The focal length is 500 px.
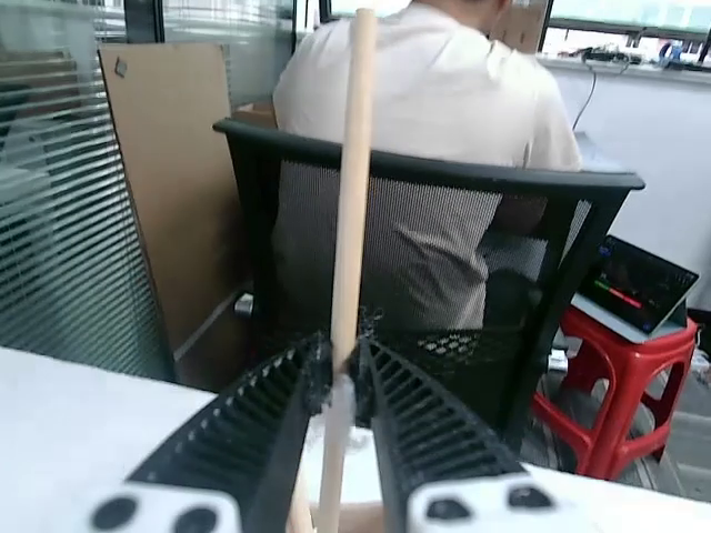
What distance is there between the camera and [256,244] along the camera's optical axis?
0.70m

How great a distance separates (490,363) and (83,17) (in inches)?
31.43

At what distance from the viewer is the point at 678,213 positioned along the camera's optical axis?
1799 mm

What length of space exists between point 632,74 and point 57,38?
168.1cm

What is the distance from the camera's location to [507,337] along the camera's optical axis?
67.0 cm

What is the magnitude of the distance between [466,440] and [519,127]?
2.007 ft

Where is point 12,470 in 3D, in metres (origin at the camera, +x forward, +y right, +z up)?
(0.391, -0.278, -0.160)

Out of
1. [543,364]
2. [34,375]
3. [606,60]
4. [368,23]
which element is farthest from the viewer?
[606,60]

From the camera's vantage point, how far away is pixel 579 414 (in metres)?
1.32

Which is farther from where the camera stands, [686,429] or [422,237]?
[686,429]

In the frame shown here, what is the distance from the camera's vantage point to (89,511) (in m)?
0.07

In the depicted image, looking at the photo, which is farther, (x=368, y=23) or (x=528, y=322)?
(x=528, y=322)

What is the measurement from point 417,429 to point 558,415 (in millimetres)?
1290

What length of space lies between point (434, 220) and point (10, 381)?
0.47 metres

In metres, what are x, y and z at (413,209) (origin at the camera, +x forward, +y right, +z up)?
(0.603, 0.057, 0.069)

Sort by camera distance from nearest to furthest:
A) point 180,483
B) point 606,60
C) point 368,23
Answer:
point 180,483
point 368,23
point 606,60

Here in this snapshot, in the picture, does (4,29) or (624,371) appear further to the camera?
(624,371)

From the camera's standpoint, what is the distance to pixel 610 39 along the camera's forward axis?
5.672 feet

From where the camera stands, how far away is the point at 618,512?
0.40 metres

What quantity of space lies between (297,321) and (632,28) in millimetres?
1646

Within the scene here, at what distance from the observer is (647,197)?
181.3 centimetres

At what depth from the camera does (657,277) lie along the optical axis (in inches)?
43.00

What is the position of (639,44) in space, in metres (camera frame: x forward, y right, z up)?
(1.708, 0.928, 0.755)
